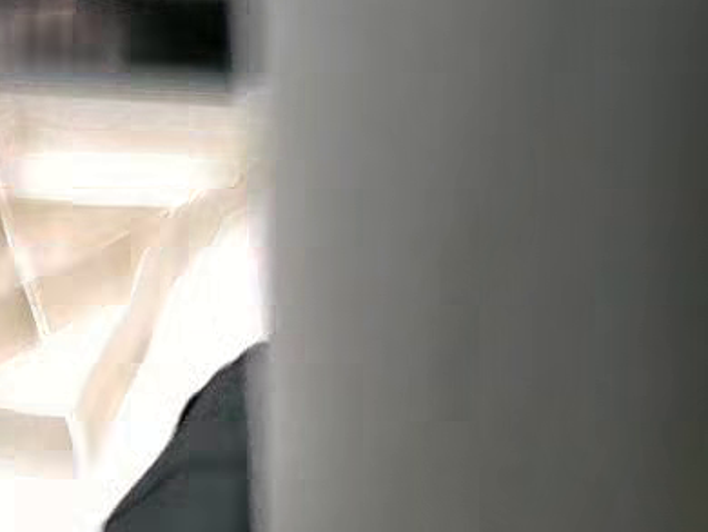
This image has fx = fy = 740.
camera-to-spot at (x=603, y=184) distance - 4.9 centimetres
depth to the spot at (x=623, y=28) - 4.7 centimetres
the spot at (x=320, y=340) z-depth - 6.0 centimetres
measured distance the spot at (x=603, y=184) to the spot at (x=623, y=28) - 1.0 centimetres
